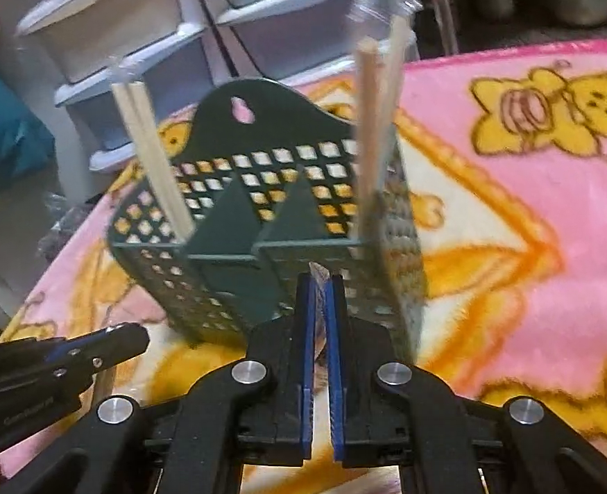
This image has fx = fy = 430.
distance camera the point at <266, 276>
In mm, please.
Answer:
I'd say 217 millimetres.
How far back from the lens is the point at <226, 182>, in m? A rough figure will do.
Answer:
About 0.28 metres.
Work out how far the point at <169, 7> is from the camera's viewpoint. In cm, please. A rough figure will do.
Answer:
The depth is 66 centimetres.
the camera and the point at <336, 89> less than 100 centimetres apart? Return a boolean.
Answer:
true
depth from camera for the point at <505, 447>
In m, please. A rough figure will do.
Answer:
Its depth is about 0.07 metres.
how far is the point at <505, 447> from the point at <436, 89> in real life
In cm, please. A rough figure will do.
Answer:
Around 47 centimetres.
